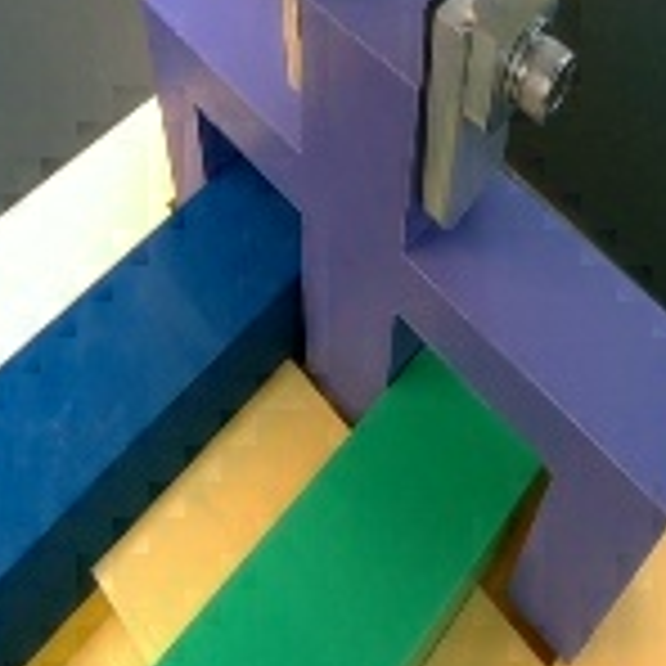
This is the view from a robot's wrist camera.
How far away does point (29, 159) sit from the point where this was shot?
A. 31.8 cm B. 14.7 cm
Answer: A. 31.8 cm
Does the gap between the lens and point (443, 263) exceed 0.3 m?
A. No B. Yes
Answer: A. No
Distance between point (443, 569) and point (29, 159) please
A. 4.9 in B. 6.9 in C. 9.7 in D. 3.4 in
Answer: C. 9.7 in
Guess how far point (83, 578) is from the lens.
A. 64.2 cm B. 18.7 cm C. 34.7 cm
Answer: B. 18.7 cm
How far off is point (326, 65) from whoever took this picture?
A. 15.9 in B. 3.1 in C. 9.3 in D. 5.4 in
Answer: D. 5.4 in
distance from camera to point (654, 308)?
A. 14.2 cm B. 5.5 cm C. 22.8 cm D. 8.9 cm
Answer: A. 14.2 cm
